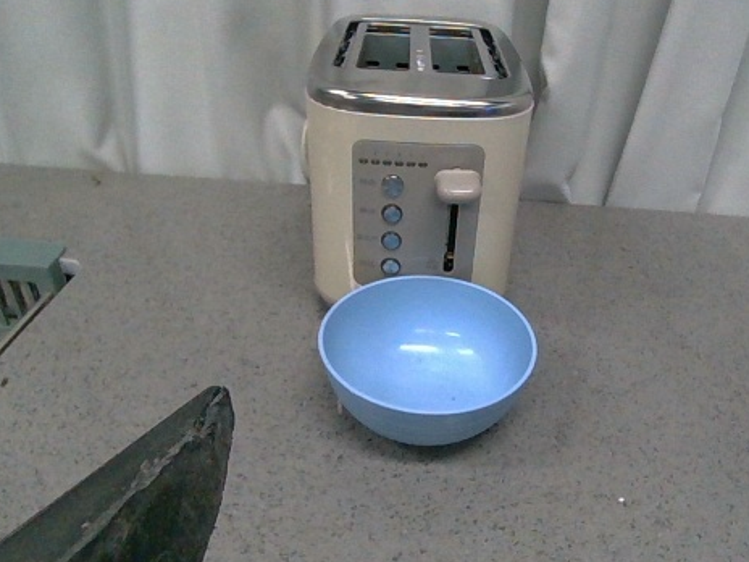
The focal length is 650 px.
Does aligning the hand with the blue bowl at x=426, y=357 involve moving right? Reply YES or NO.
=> NO
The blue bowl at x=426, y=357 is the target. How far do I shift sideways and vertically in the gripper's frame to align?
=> Left: 1.4 centimetres, down: 20.4 centimetres.
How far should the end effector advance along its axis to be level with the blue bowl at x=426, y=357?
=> Approximately 29.9 centimetres.
